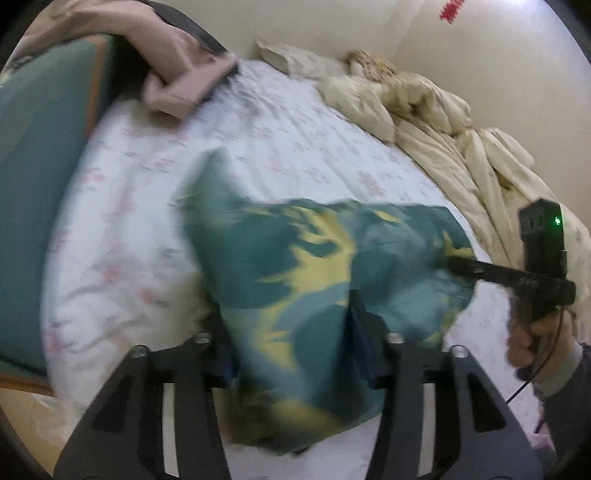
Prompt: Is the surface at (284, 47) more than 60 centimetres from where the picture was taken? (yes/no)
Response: Yes

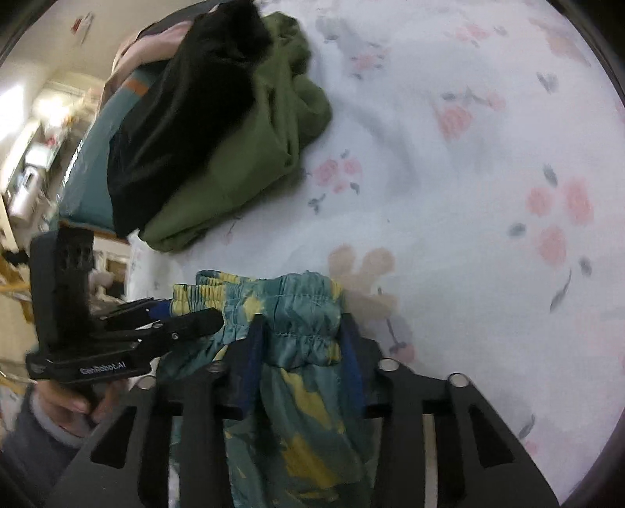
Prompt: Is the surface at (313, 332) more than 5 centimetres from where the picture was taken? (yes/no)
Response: Yes

